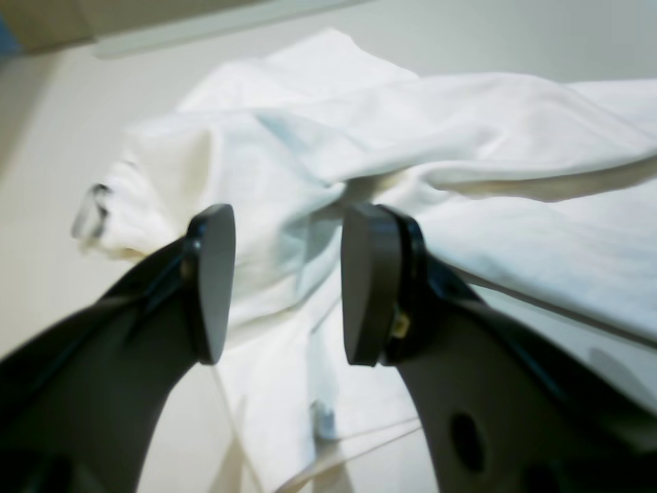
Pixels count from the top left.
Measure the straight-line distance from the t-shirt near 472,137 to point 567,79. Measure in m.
0.173 meters.

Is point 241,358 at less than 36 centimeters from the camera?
Yes.

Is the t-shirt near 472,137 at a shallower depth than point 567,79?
Yes.

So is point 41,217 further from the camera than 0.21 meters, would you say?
Yes.

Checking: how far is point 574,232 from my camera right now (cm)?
24.1 centimeters.

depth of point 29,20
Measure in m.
0.481 meters.

